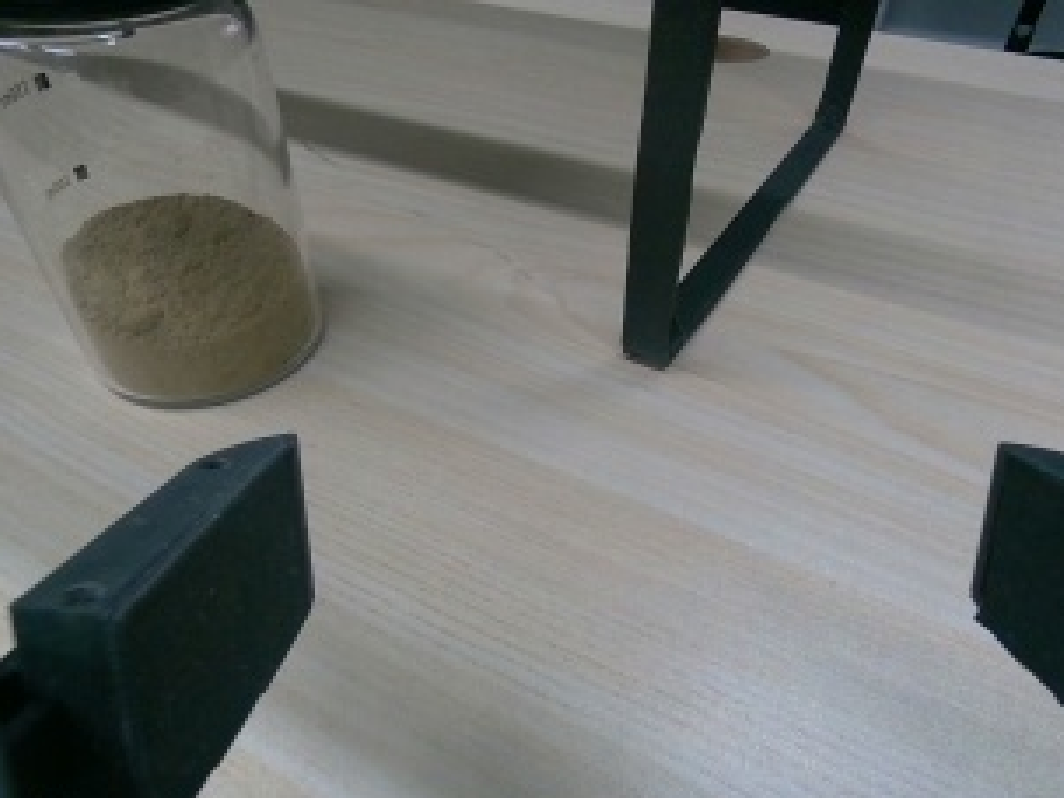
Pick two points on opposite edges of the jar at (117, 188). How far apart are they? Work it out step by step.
True size ~ 3.2 cm
Endpoints: (19, 218), (284, 138)
Size in the image = sqrt((284 - 19)**2 + (218 - 138)**2) = 277 px
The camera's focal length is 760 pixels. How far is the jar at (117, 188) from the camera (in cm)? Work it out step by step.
Distance from the camera = focal length * true size / size in the image = 760 * 3.2 / 277 = 8.8 cm
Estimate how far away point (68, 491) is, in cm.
9.4
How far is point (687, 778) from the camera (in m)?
0.070
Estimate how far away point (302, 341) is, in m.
0.113
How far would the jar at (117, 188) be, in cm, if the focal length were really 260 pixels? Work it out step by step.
Distance from the camera = focal length * true size / size in the image = 260 * 3.2 / 277 = 3.0 cm
